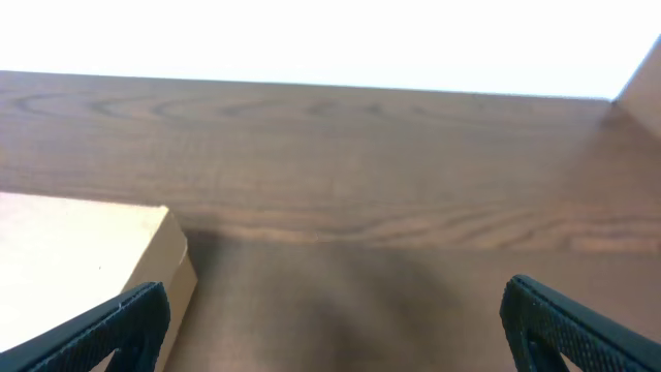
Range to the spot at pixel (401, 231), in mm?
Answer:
The distance between the lens and the spot at pixel (401, 231) is 358 mm.
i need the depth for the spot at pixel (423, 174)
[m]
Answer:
Measured from the camera, the spot at pixel (423, 174) is 0.430 m away.
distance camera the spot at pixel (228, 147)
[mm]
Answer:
From where the picture was taken, the spot at pixel (228, 147) is about 444 mm away.
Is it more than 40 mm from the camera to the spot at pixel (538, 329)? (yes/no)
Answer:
yes
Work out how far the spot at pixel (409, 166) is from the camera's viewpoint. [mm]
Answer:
In camera coordinates, the spot at pixel (409, 166) has a depth of 439 mm.
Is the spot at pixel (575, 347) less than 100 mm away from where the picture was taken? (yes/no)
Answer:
yes
